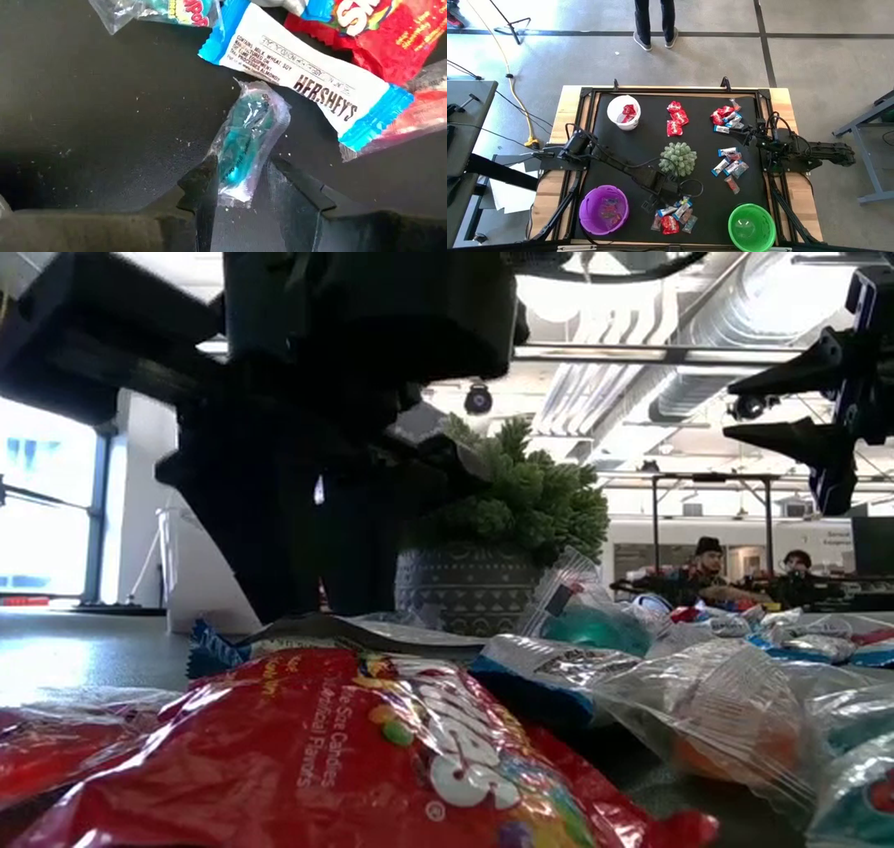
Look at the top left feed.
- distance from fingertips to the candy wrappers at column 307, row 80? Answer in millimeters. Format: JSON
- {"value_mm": 49}
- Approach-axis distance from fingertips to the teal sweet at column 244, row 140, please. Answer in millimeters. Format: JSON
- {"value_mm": 6}
